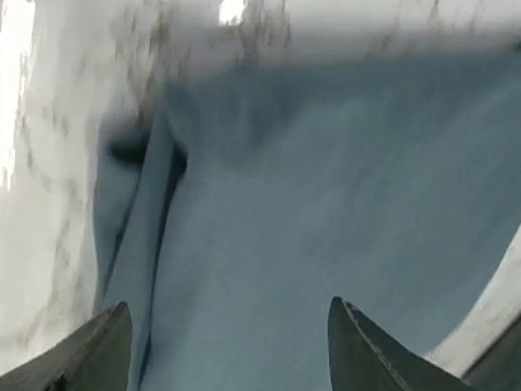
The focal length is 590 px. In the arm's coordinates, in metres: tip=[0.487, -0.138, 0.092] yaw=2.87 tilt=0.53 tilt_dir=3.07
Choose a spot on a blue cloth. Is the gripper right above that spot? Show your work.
Blue cloth: at (277, 192)
Where the gripper would land: (112, 149)
Offset right in the picture ≈ 0.045 m
Offset up in the picture ≈ -0.015 m
Picture right, in the arm's axes = (cos(yaw), sin(yaw)) = (cos(2.87), sin(2.87)) = (-0.963, 0.268)
Picture up, in the arm's axes = (-sin(yaw), cos(yaw)) = (-0.268, -0.963)
Move = offset right · picture right + offset up · picture up = 0.045 · (-0.963, 0.268) + (-0.015) · (-0.268, -0.963) = (-0.039, 0.027) m
Goal = tip + move = (0.487, -0.138) + (-0.039, 0.027) = (0.448, -0.111) m
Length of the move = √((-0.039)² + 0.027²) = 0.047 m
Lined up (within 0.02 m)? 0.047 ≥ 0.02, so no
